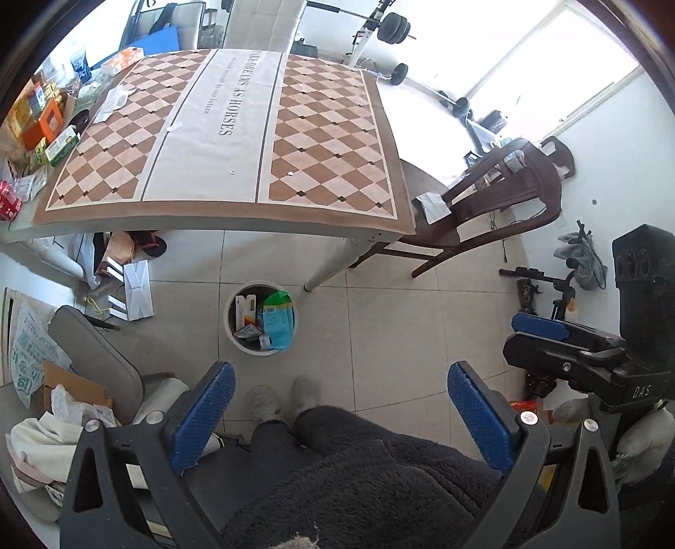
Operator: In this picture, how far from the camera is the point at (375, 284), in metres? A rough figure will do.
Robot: 1.32 metres from the camera.
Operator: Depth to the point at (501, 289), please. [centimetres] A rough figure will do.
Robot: Its depth is about 171 centimetres.
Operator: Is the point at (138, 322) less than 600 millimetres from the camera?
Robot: nope
